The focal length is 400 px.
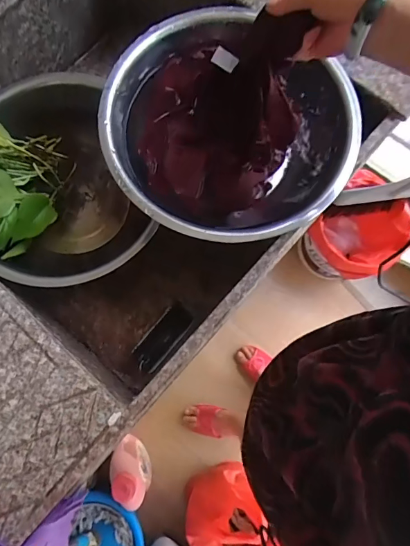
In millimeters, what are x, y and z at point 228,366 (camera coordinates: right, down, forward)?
(66, 296, 1251)

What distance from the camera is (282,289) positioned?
1.342 metres

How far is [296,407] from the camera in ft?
1.912

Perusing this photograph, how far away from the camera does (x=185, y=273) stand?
2.383ft

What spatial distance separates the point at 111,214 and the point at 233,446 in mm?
860

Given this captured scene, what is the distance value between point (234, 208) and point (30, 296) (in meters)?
0.401

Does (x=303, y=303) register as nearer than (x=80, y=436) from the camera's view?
No

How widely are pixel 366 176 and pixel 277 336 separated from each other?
1.795 ft

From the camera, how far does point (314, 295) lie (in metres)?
1.353

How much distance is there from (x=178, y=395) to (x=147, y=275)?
1.986 feet

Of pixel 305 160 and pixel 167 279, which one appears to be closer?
pixel 305 160

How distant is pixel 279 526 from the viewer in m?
0.545

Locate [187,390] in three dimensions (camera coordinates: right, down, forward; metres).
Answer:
(-0.059, 0.360, 1.199)

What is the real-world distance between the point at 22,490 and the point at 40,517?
39 mm

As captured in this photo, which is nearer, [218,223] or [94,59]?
[218,223]

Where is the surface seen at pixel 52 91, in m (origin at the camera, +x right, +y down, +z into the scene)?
(-0.269, -0.317, 0.673)

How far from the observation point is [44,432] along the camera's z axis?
0.491 meters

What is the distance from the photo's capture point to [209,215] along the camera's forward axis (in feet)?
1.996

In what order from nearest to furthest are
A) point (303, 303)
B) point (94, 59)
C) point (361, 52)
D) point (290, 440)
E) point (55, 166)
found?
1. point (361, 52)
2. point (290, 440)
3. point (55, 166)
4. point (94, 59)
5. point (303, 303)

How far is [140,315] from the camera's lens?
0.722 m

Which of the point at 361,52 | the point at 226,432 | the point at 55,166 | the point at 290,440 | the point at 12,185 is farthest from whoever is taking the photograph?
the point at 226,432

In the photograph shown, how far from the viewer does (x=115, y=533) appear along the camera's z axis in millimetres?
987

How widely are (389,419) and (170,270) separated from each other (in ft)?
1.626
